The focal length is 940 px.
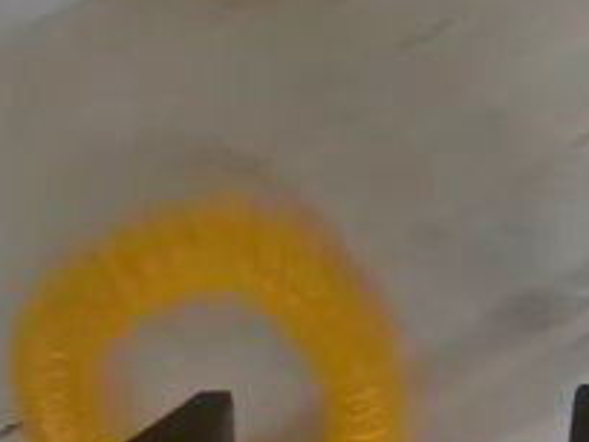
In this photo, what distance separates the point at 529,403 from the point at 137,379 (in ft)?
0.165

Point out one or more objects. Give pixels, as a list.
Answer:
- yellow coiled ring (368,408)

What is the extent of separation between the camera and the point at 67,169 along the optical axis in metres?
0.105

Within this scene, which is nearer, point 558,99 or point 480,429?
point 558,99

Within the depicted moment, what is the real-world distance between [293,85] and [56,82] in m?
0.025

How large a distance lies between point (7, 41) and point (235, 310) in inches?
1.55

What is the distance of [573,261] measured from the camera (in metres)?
0.110

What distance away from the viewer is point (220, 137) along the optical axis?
0.338 feet

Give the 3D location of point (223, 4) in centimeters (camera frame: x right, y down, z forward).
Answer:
(-0.7, -2.2, 9.7)

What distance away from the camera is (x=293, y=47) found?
99 mm

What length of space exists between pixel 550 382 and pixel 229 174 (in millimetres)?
49

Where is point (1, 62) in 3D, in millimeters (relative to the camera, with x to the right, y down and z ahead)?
(-31, -17, 100)

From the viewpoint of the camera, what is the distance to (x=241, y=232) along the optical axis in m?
0.107

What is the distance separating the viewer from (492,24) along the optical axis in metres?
0.098

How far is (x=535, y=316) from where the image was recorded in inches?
4.48

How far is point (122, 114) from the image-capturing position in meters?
0.102
